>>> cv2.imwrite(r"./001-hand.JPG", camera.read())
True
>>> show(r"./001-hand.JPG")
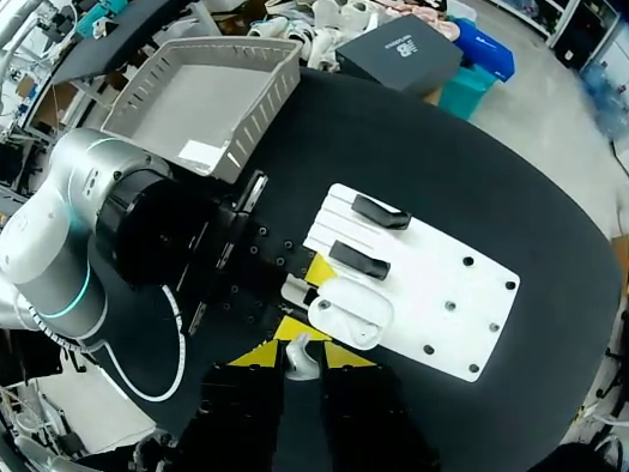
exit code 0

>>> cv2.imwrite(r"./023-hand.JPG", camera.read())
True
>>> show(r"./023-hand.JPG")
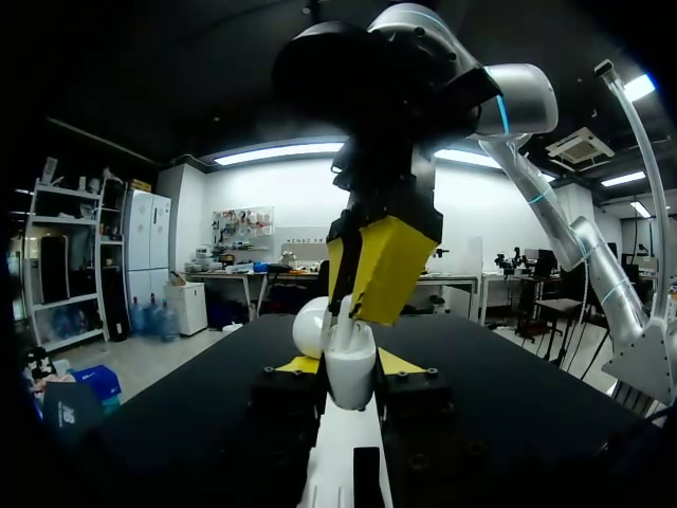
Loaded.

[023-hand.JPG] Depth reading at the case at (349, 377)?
8.5cm
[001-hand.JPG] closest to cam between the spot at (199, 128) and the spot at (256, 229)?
the spot at (256, 229)
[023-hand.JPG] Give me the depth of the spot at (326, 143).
259.8cm
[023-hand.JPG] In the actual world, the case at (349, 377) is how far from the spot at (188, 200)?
402.2cm
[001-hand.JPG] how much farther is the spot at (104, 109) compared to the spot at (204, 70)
110.8cm
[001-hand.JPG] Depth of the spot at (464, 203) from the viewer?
30.1cm
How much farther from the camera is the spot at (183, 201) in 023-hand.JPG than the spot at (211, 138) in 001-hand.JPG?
231.1cm
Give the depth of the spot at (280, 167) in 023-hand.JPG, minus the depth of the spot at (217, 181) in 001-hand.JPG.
283.0cm
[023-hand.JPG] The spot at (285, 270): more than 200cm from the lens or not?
yes
